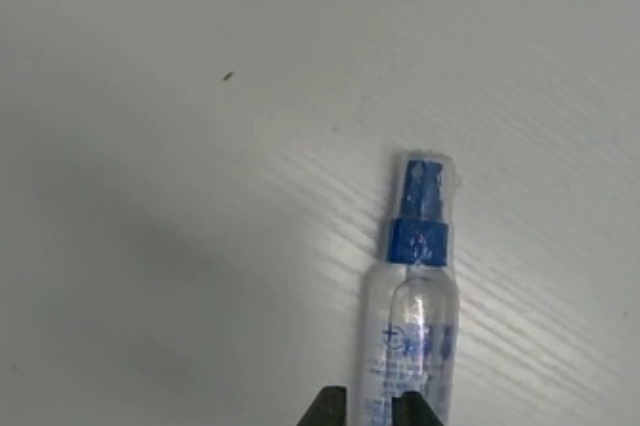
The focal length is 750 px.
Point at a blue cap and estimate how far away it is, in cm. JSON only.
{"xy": [426, 172], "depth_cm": 27.0}
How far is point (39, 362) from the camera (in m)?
0.276
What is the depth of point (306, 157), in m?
0.282
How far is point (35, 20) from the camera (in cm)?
26.6
